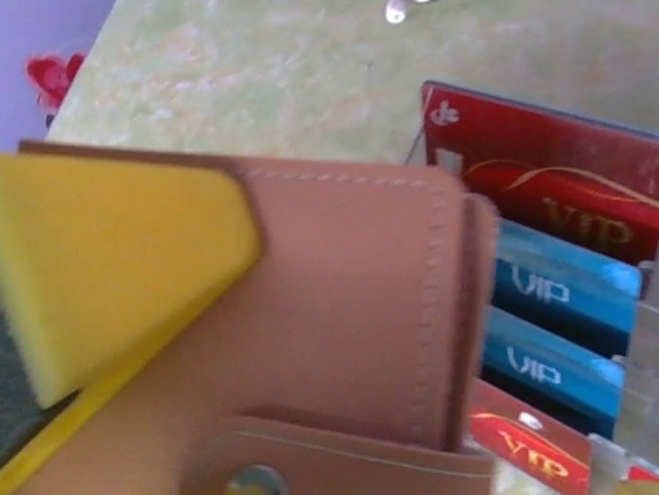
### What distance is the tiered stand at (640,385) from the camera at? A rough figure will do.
0.18 m

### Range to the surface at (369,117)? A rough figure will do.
0.37 m

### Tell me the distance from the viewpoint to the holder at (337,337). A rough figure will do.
0.10 m

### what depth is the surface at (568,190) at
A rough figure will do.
0.19 m

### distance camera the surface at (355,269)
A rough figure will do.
0.10 m

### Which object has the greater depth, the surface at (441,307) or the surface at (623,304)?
the surface at (623,304)

